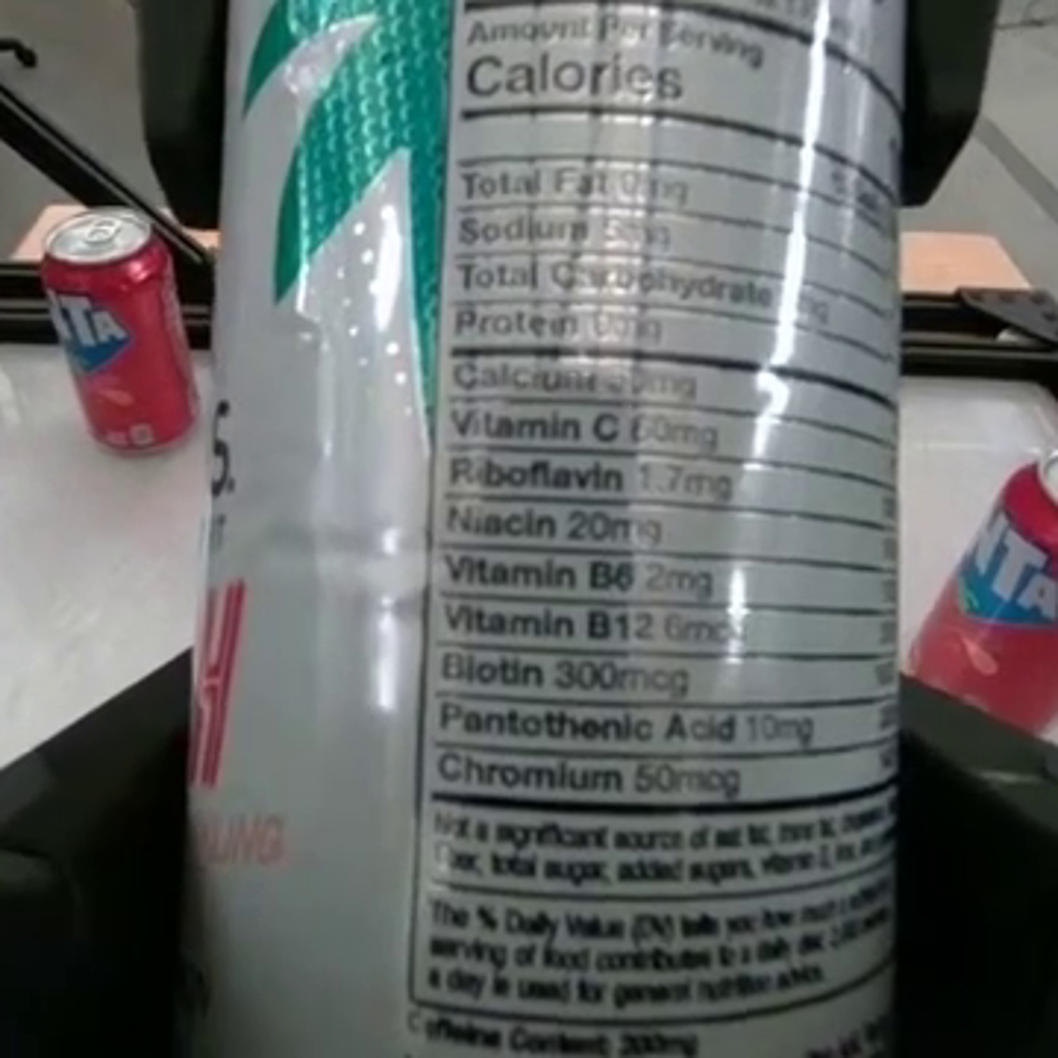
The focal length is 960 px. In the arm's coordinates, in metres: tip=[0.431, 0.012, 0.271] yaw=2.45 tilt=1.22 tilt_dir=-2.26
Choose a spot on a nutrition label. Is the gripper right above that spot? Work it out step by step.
Nutrition label: pixel (656, 589)
Spot straight below the gripper: (500, 690)
Error right in the picture ≈ 0.006 m
Error up in the picture ≈ -0.023 m (measured in the arm's xy plane; from this camera angle, the point appears above the landing spot)
Picture right, in the arm's axes = (cos(yaw), sin(yaw)) = (cos(2.45), sin(2.45)) = (-0.770, 0.638)
Picture up, in the arm's axes = (-sin(yaw), cos(yaw)) = (-0.638, -0.770)
Move = error right × picture right + error up × picture up = 0.006 × (-0.770, 0.638) + (-0.023) × (-0.638, -0.770) = (0.010, 0.022) m
Goal = tip + move = (0.431, 0.012) + (0.010, 0.022) = (0.441, 0.034) m
Length of the move = √(0.010² + 0.022²) = 0.024 m
Lined up (within 0.02 m)? 0.024 ≥ 0.02, so no
